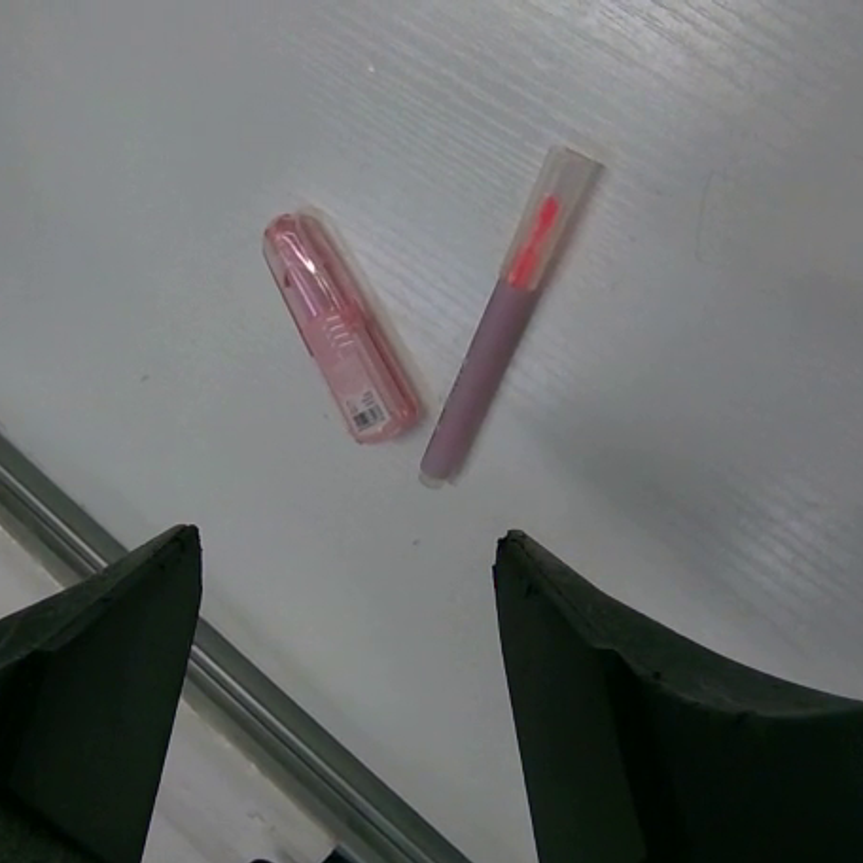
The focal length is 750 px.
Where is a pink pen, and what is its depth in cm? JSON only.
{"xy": [570, 175], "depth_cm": 20.2}
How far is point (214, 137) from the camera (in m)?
0.264
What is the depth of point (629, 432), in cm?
22.7
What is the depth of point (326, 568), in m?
0.322
